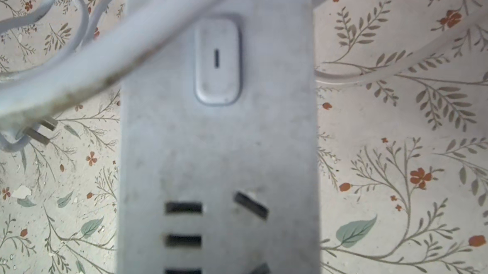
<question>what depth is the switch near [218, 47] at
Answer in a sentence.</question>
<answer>Measured from the camera, the switch near [218, 47] is 6.4 centimetres away.</answer>
